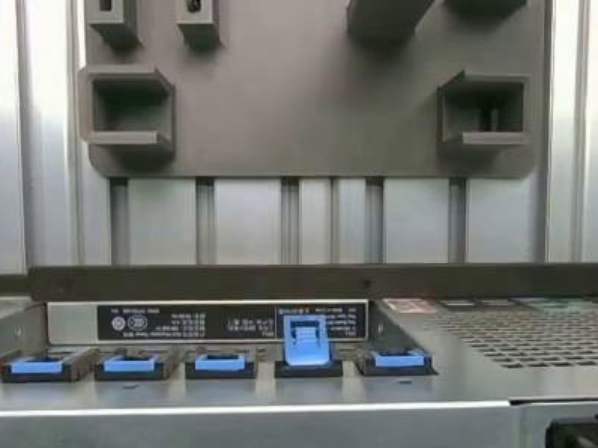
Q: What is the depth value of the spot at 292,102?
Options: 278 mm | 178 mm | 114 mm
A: 278 mm
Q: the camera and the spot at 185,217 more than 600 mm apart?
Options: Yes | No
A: No
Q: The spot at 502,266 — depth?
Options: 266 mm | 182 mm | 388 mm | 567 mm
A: 266 mm
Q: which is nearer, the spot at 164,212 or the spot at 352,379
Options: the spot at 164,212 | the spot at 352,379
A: the spot at 352,379
